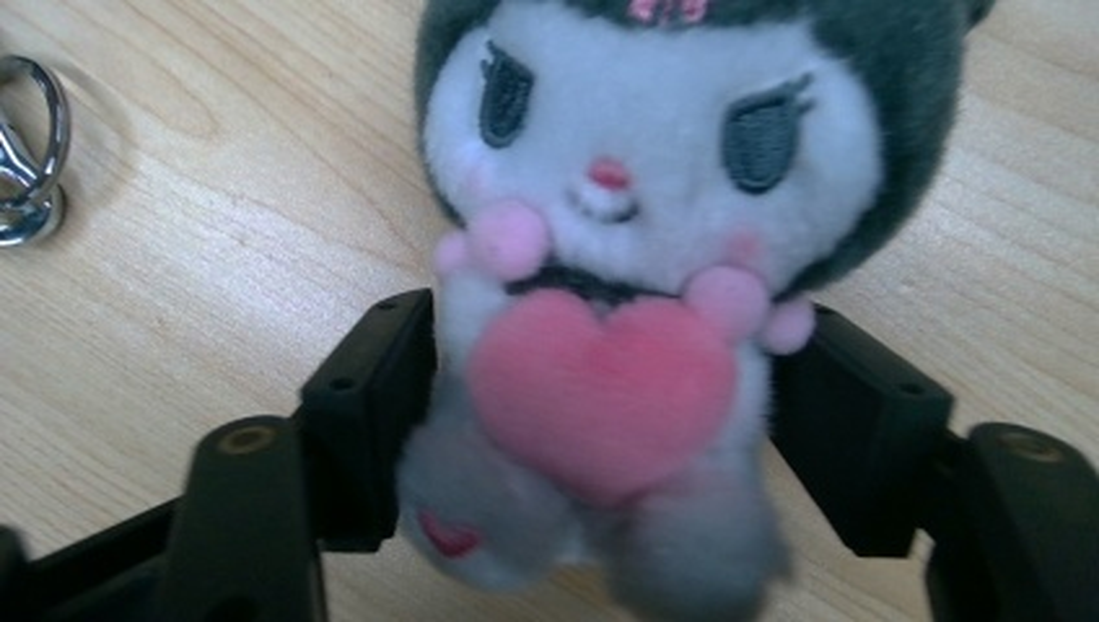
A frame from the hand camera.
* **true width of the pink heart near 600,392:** 27mm
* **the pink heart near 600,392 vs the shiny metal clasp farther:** the shiny metal clasp
